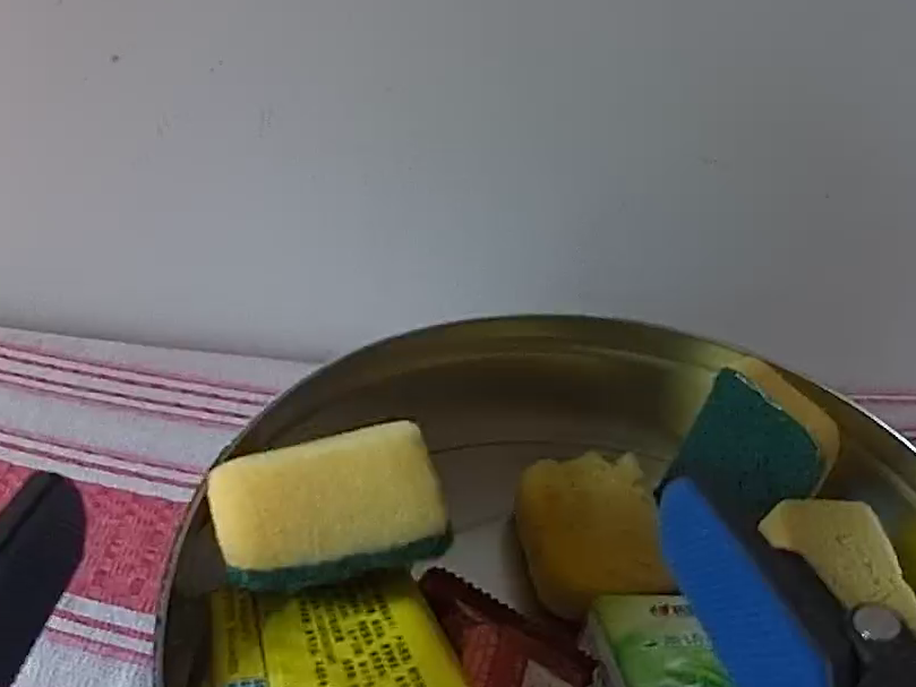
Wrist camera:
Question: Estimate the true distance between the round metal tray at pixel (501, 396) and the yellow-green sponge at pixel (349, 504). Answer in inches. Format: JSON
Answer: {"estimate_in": 4.2}

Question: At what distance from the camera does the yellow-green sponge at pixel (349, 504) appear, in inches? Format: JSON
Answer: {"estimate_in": 4.6}

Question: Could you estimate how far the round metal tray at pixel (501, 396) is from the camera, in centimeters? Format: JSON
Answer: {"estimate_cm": 21.3}

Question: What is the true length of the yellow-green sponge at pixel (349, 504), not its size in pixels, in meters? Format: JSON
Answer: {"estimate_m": 0.041}

